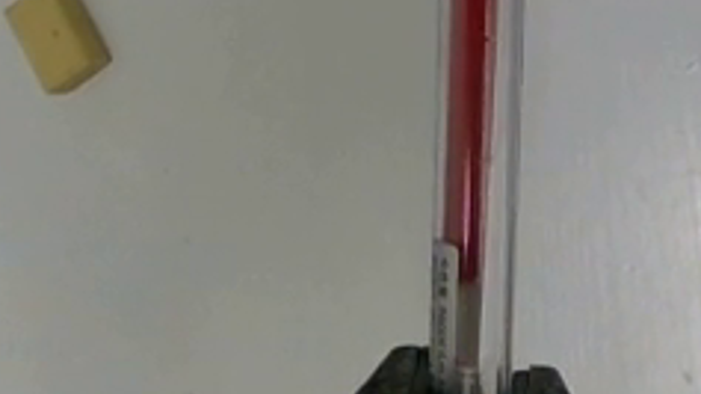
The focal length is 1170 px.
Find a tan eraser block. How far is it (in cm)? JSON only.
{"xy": [54, 31], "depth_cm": 38.9}
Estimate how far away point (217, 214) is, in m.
0.393
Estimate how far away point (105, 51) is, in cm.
39.4
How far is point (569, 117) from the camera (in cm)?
35.2
